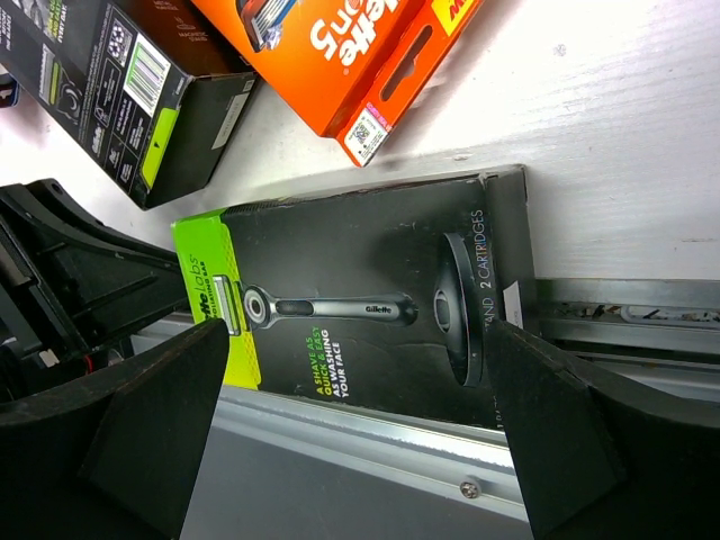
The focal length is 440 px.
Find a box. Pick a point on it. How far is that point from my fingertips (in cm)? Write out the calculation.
Where the fingertips would meet: at (348, 324), depth ≈ 14.9 cm
Box: at (358, 298), depth ≈ 18.6 cm
Forward = object depth - fingertip depth = 18.6 - 14.9 = 3.7 cm
Right of the fingertips ≈ 0.3 cm
Down from the fingertips ≈ -0.6 cm
Total distance = √(forward² + right² + down²) = √(3.7² + 0.3² + (-0.6)²) = 3.8 cm
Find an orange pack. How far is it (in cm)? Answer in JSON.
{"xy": [351, 62], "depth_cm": 19.5}
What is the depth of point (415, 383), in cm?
18.1
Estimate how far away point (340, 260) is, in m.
0.186
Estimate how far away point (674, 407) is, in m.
0.074
